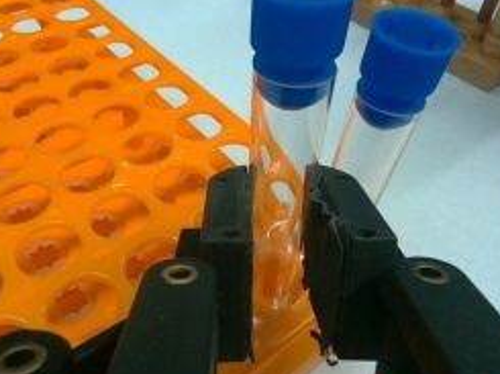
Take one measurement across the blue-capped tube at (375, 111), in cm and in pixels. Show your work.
Real size: about 3.4 cm
Endpoints: (345, 170), (426, 13)
Size in pixels = sqrt((426 - 345)^2 + (170 - 13)^2) = 177 px
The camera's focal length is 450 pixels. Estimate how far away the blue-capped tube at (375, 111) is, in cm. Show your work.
Depth = focal length * real size / size in pixels = 450 * 3.4 / 177 = 8.6 cm
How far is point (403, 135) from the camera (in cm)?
9.5
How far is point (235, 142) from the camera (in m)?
0.165
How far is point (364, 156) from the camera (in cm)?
8.7
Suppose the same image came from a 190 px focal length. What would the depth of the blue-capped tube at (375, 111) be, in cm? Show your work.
Depth = focal length * real size / size in pixels = 190 * 3.4 / 177 = 3.6 cm
